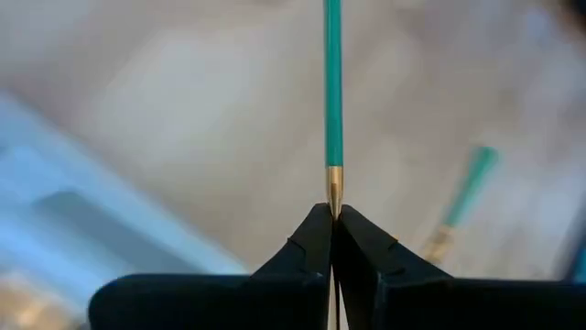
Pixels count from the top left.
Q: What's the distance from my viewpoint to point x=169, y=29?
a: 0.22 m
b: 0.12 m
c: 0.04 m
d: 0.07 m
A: a
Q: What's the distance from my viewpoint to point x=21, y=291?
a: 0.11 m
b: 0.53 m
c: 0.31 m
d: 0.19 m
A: d
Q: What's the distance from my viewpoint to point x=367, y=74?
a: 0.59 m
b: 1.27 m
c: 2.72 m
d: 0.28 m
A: d
